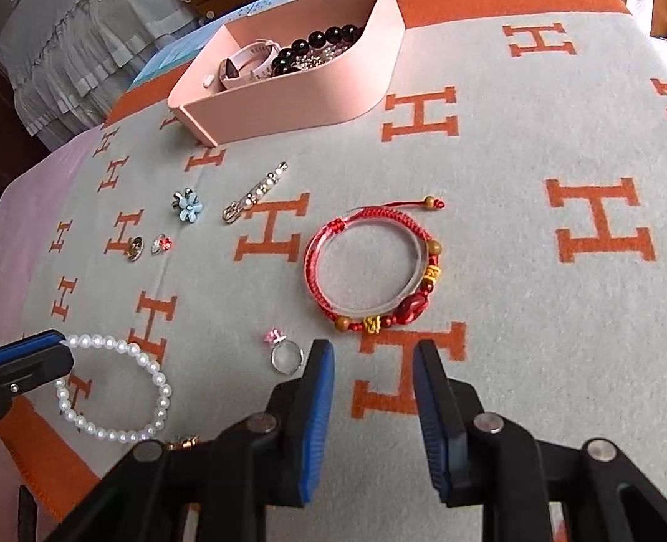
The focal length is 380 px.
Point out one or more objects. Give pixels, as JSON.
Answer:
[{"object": "pink-stone ring", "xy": [284, 355]}, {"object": "red cord bracelet", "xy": [377, 268]}]

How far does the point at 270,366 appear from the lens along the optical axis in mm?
182

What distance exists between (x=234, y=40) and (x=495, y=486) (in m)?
0.401

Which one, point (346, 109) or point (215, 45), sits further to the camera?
point (215, 45)

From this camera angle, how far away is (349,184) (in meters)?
0.209

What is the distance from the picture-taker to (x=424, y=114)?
209mm

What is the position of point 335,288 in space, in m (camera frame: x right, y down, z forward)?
(0.001, 0.008, 0.184)

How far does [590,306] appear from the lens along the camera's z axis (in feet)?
0.418

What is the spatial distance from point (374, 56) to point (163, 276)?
20.3cm

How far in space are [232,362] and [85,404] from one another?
0.160 metres

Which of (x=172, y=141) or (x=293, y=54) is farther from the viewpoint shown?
(x=172, y=141)

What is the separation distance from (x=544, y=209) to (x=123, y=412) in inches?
10.84

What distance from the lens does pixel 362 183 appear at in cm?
20.5

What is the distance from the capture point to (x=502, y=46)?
0.682 ft

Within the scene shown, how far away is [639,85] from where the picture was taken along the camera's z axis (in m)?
0.150

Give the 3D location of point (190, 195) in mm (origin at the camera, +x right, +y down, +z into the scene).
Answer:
(-101, -51, 251)

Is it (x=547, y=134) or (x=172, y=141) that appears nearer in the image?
(x=547, y=134)

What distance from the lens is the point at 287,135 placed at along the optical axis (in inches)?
9.97
